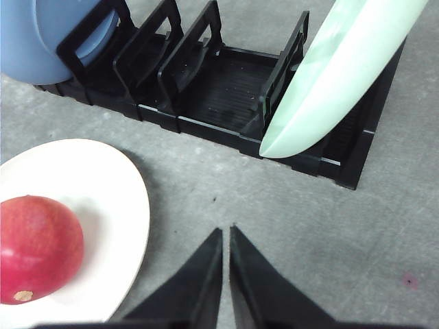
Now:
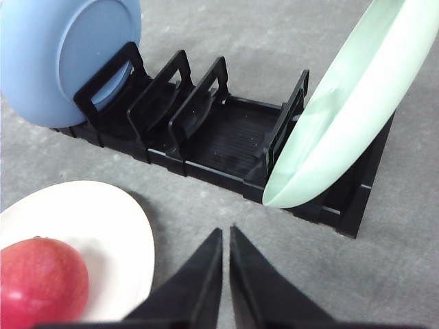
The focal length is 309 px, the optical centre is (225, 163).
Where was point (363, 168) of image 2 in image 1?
[366, 112]
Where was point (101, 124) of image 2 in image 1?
[89, 80]
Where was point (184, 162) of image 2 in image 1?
[177, 117]
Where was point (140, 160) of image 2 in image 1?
[132, 117]
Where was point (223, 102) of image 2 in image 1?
[217, 53]
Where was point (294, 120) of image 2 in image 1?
[293, 70]
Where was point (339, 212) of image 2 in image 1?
[339, 163]
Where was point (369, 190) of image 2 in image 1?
[371, 137]
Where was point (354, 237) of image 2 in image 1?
[354, 188]
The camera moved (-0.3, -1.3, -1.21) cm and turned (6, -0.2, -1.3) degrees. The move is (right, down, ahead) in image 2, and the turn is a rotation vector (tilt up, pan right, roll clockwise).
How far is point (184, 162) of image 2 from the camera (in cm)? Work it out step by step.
In image 1: (177, 117)
Lens distortion: small
With the camera's turn undone = (177, 117) rotated by (-6, 0.2, 1.3) degrees = (179, 149)
Parallax in y = 149 − 162 = -13 px
Pixels from centre = 149 − 163 = -14 px
Depth = (focal length × move down − pixels from centre × move ahead) / parallax = (309 × (-1.3) − (-14) × (-1.21)) / (-13) = (-401.7 − 16.94) / (-13) = -418.64 / (-13) = 32.2 cm
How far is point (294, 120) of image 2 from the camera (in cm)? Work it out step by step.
In image 1: (293, 70)
Lens distortion: small
With the camera's turn undone = (293, 70) rotated by (-6, 0.2, 1.3) degrees = (294, 106)
Parallax in y = 106 − 120 = -14 px
Pixels from centre = 106 − 163 = -57 px
Depth = (focal length × move down − pixels from centre × move ahead) / parallax = (309 × (-1.3) − (-57) × (-1.21)) / (-14) = (-401.7 − 68.97) / (-14) = -470.67 / (-14) = 33.6 cm
